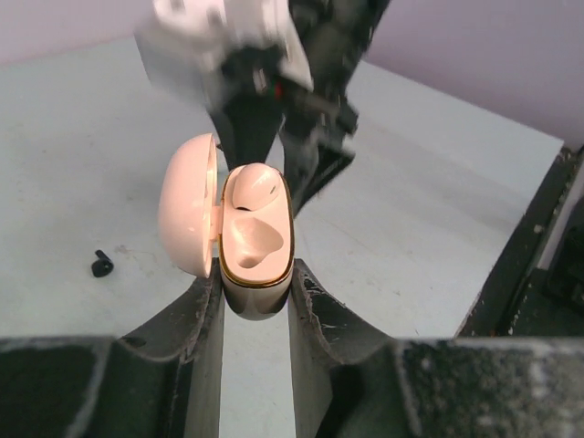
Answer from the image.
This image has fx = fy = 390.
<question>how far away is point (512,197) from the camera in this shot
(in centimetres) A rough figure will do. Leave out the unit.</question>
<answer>50</answer>
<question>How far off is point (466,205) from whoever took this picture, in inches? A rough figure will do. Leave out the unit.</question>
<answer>19</answer>
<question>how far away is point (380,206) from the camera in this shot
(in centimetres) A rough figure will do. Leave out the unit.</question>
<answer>45</answer>
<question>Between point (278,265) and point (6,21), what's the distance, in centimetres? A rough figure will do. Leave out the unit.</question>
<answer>67</answer>
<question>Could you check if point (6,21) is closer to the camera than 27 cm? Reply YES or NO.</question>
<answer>NO.</answer>
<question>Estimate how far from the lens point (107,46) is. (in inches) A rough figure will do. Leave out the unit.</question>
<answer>26</answer>
